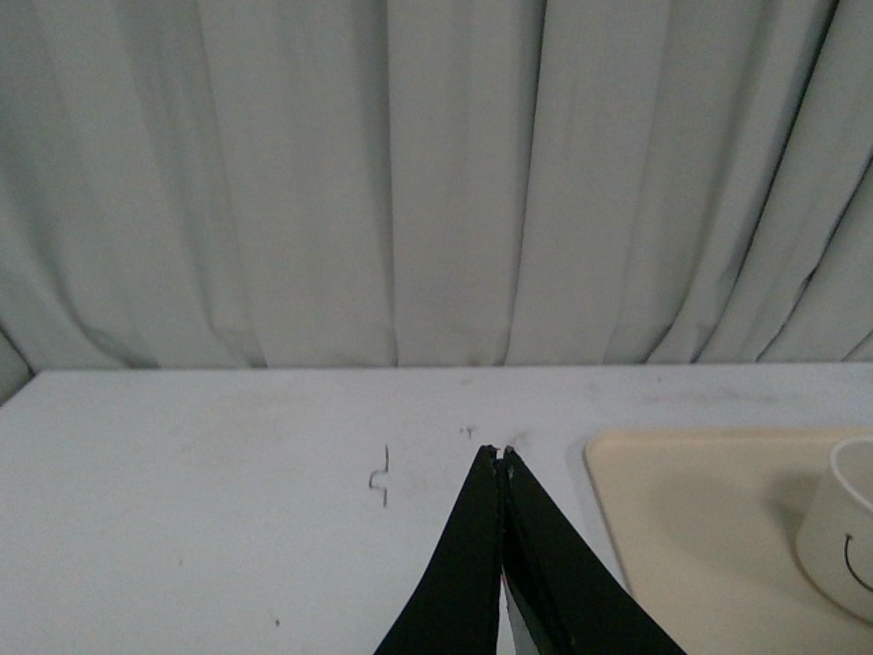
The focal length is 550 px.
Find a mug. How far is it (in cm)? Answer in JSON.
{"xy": [845, 530], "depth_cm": 33.6}
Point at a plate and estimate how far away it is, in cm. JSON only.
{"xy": [682, 524], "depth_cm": 41.8}
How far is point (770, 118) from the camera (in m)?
0.446
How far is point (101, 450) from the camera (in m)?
0.496
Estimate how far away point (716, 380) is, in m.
0.594
